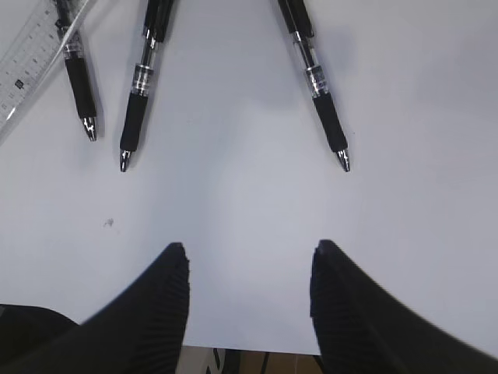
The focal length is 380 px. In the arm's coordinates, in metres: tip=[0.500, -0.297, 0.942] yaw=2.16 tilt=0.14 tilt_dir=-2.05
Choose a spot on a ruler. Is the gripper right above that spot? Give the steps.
Ruler: pixel (33, 52)
Spot straight below the gripper: (257, 144)
Error right in the image ≈ -0.145 m
Error up in the image ≈ 0.060 m
Image right, in the arm's axes = (cos(yaw), sin(yaw)) = (cos(2.16), sin(2.16)) = (-0.556, 0.831)
Image up, in the arm's axes = (-sin(yaw), cos(yaw)) = (-0.831, -0.556)
Move = error right × image right + error up × image up = -0.145 × (-0.556, 0.831) + 0.060 × (-0.831, -0.556) = (0.031, -0.154) m
Target = tip + move = (0.500, -0.297) + (0.031, -0.154) = (0.531, -0.451) m
Length of the move = √(0.031² + (-0.154)²) = 0.157 m
Lined up (within 0.02 m)? 0.157 ≥ 0.02, so no
